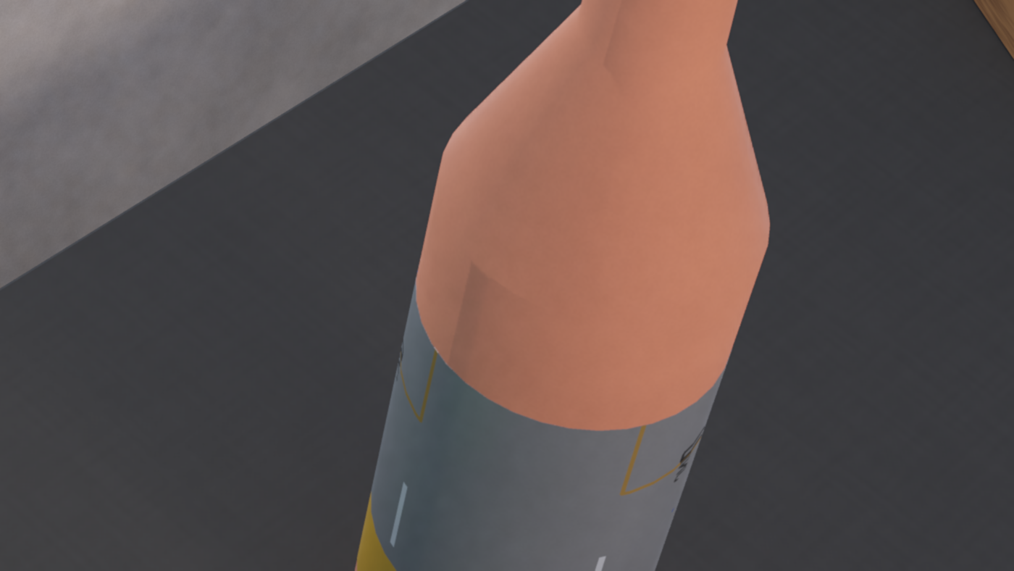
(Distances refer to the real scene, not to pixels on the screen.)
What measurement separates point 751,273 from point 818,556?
21.0 centimetres

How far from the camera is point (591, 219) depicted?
575 millimetres

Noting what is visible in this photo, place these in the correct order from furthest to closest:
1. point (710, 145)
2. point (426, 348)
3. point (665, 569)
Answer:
point (665, 569) → point (426, 348) → point (710, 145)

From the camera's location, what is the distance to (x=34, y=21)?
1.055 meters

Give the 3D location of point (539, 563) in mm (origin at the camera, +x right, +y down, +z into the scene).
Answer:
(8, 66, 648)

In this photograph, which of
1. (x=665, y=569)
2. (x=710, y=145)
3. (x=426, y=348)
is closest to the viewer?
(x=710, y=145)

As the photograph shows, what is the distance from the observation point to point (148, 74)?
1.143 meters

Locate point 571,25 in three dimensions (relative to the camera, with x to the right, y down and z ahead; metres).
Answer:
(0.014, -0.055, 0.573)

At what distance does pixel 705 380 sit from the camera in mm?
618

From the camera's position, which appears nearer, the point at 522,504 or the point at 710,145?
the point at 710,145

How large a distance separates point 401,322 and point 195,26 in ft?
1.182

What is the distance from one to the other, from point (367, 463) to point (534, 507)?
0.527 ft

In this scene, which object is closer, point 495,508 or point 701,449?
point 495,508

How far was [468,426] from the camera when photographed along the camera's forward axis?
0.622m

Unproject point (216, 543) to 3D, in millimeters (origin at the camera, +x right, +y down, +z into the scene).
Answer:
(-81, 72, 758)

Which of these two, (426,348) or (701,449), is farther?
(701,449)

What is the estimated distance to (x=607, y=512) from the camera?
63.7cm

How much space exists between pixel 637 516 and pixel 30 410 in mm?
215

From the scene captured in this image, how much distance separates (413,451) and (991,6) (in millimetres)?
395

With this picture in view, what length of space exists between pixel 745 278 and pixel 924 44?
0.376 m

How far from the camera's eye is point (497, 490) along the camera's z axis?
63.1 cm

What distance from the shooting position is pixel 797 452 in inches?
32.14

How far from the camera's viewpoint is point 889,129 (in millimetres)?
920
